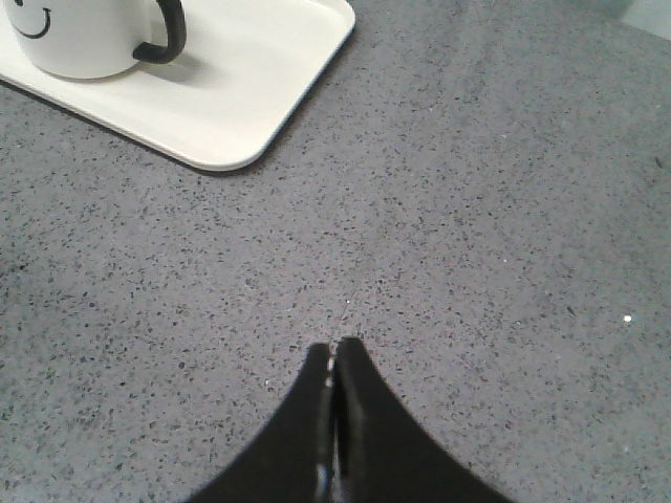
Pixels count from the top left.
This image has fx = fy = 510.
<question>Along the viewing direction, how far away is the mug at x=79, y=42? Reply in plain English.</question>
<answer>The mug at x=79, y=42 sits about 32.4 centimetres away.</answer>
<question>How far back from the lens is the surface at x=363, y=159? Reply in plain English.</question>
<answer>It's roughly 35.6 centimetres from the lens.</answer>
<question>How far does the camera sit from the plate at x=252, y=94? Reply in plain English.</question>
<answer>37.2 centimetres, roughly.</answer>
